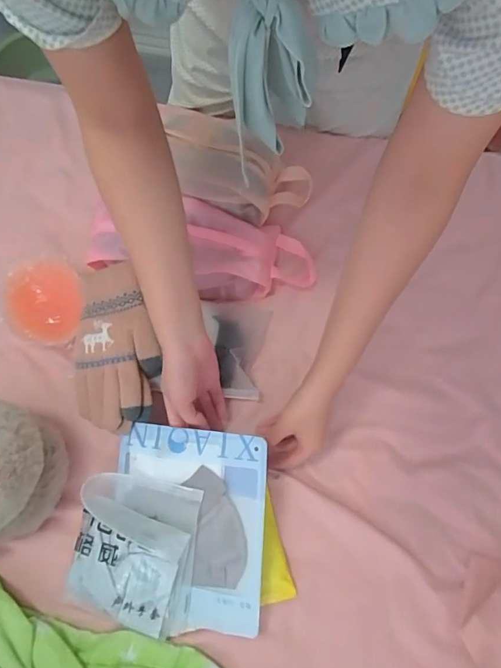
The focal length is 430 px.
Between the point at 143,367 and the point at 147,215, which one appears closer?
the point at 147,215

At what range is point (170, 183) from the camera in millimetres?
415

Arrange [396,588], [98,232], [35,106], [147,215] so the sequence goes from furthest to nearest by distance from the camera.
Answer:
1. [35,106]
2. [98,232]
3. [396,588]
4. [147,215]

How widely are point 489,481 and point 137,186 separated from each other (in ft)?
1.654

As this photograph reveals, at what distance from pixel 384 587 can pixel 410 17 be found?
0.524 metres

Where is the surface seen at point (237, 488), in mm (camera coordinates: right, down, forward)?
(-14, 164, 460)

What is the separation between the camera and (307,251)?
0.606m

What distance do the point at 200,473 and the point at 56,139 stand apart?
56.3 centimetres

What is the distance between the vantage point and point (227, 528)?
46.0 centimetres

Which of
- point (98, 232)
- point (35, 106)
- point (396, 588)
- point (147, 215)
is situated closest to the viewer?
point (147, 215)

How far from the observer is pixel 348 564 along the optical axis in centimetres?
49.7

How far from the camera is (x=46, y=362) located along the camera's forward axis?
1.908 feet

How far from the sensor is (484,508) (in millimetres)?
496

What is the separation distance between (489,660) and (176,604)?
1.067ft

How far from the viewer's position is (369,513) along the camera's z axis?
0.514 metres

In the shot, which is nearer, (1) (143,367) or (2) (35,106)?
(1) (143,367)

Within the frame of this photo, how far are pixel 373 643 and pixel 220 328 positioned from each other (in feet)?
1.281

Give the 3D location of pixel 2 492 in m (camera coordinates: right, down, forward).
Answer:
(-0.240, 0.154, 0.422)

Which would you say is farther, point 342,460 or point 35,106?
point 35,106

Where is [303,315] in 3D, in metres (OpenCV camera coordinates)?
(0.073, -0.026, 0.598)

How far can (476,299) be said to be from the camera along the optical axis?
601 millimetres

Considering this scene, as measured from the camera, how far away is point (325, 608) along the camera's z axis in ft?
1.582

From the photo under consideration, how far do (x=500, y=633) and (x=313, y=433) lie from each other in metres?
0.275
